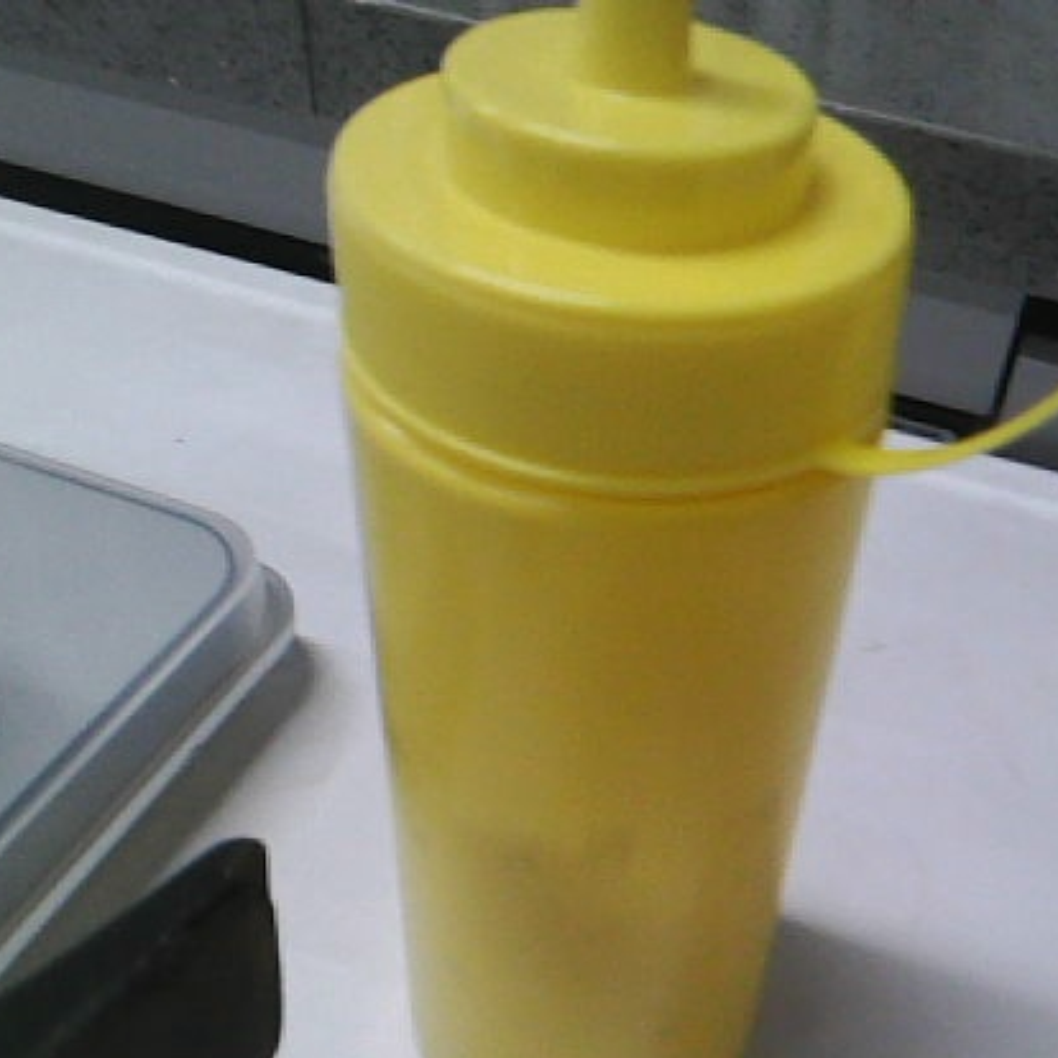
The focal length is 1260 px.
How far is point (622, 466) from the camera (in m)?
0.12
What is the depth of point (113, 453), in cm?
34.9
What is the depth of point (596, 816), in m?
0.15
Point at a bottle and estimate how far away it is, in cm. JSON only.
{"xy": [614, 589], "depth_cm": 12.8}
